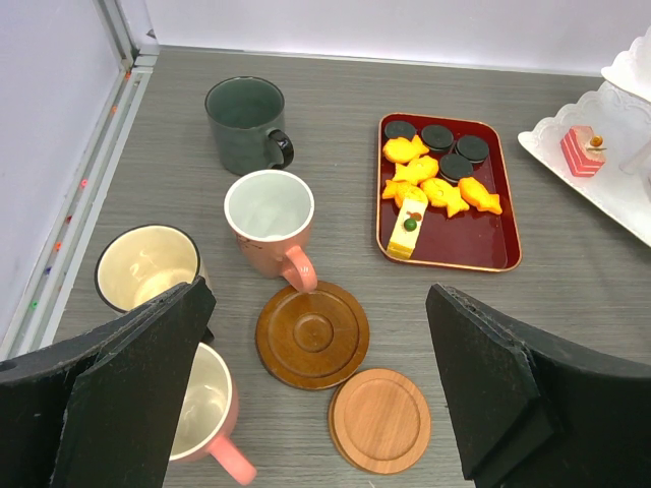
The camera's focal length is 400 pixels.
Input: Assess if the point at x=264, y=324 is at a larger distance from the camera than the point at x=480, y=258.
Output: Nope.
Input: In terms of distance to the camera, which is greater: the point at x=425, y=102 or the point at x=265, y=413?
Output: The point at x=425, y=102.
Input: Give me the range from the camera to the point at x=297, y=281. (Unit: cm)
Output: 37.4 cm.
